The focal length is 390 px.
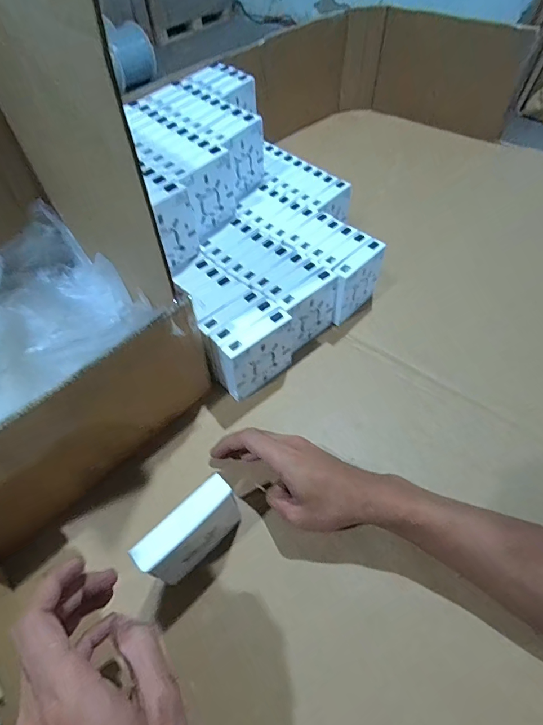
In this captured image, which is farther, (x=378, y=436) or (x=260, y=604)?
(x=378, y=436)

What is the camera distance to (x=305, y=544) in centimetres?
37.0

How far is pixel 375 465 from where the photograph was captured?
0.421 m

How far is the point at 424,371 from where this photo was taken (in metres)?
0.494

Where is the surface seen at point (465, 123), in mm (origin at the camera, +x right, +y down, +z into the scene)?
(495, -609, 1002)

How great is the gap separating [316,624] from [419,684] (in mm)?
87

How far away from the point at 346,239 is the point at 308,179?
5.96 inches

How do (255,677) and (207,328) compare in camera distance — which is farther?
(207,328)

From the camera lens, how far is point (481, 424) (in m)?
0.444

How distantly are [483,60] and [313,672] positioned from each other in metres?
1.131

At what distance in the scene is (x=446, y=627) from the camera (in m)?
0.325

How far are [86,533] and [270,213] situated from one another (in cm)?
44.6

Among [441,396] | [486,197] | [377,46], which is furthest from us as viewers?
[377,46]

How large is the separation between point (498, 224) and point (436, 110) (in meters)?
0.677

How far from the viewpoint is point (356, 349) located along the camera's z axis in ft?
1.681

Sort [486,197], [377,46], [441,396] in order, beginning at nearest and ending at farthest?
[441,396] < [486,197] < [377,46]

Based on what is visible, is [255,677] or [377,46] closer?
[255,677]

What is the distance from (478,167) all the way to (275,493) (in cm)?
55.5

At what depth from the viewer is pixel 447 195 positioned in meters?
0.643

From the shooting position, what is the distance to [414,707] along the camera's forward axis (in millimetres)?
300

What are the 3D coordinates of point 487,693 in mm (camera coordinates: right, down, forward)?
(163, 250, 297)

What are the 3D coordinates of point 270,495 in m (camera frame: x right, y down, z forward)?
(-0.001, 0.125, 0.370)

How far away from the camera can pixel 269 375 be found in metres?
0.479
